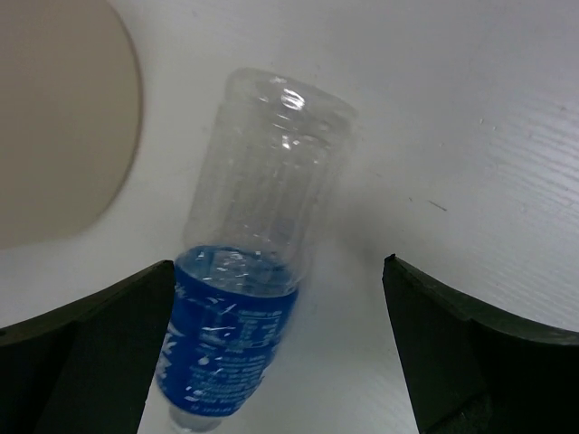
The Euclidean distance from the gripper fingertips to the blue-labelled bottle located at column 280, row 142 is 8.7 centimeters.
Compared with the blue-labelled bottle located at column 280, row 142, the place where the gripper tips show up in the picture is lower.
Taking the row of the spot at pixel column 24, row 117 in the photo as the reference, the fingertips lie below it.
